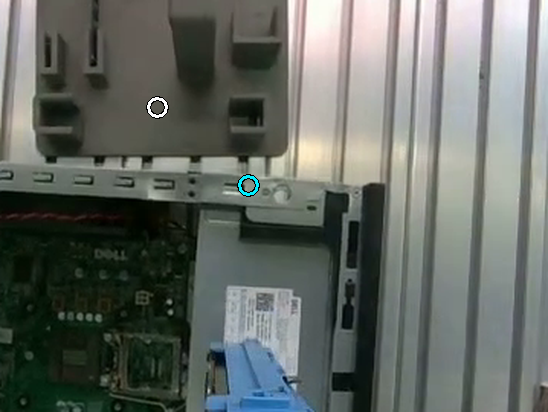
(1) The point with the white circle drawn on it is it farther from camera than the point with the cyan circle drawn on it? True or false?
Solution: true
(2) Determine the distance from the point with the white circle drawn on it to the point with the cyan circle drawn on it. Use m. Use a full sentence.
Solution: The straight-line distance between the point with the white circle drawn on it and the point with the cyan circle drawn on it is 0.197 metres.
